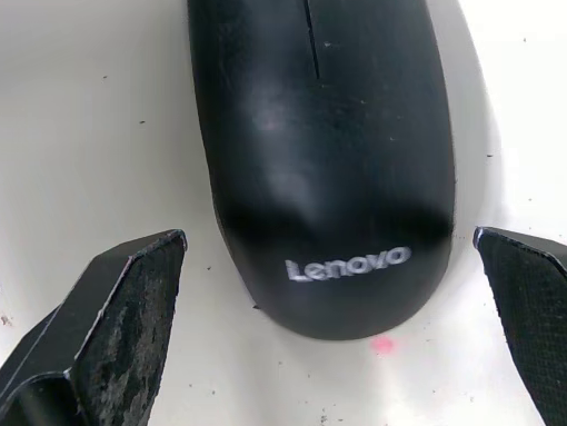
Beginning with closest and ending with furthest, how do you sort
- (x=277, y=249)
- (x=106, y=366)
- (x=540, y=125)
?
(x=106, y=366) → (x=277, y=249) → (x=540, y=125)

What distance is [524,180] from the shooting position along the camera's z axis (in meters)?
0.123

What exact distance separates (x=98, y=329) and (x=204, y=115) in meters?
0.062

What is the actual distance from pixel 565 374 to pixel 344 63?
0.074 metres

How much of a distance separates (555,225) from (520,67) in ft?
0.153

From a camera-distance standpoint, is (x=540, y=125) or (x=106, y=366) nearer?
(x=106, y=366)

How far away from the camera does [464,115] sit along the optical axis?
0.410 feet

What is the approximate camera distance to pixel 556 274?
71 millimetres

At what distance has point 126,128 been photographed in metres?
0.127

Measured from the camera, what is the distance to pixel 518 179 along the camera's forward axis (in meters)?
0.123

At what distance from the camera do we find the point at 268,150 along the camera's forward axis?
9.7cm

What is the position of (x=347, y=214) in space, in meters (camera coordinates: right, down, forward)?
(0.014, 0.000, 0.094)

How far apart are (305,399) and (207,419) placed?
2.9 cm

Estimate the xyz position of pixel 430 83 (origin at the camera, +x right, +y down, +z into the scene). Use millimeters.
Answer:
(36, -32, 107)

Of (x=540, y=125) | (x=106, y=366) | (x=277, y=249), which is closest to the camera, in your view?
(x=106, y=366)

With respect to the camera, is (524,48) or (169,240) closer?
(169,240)

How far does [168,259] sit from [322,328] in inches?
1.55

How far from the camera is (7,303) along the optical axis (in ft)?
0.429

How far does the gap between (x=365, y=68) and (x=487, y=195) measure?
0.053 m

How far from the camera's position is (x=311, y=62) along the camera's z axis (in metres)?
0.098

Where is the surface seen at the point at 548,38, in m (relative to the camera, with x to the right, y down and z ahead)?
(0.077, -0.051, 0.125)

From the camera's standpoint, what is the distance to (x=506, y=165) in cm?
12.3

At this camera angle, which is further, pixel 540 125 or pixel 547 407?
pixel 540 125
